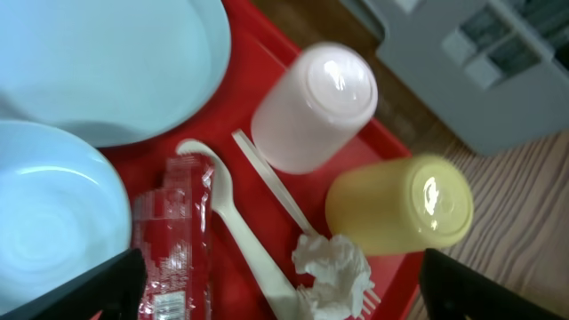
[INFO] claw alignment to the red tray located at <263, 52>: left 19 millimetres; up 46 millimetres
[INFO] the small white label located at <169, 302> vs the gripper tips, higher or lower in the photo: lower
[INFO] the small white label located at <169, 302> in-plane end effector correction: left 66 millimetres; down 73 millimetres
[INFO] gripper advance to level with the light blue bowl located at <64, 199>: 81 millimetres
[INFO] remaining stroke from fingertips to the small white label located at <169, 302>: 41 millimetres
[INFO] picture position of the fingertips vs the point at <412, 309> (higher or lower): higher
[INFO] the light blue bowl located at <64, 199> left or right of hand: left
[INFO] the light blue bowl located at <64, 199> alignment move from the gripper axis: left 140 millimetres; down 30 millimetres
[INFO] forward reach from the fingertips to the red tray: 205 millimetres
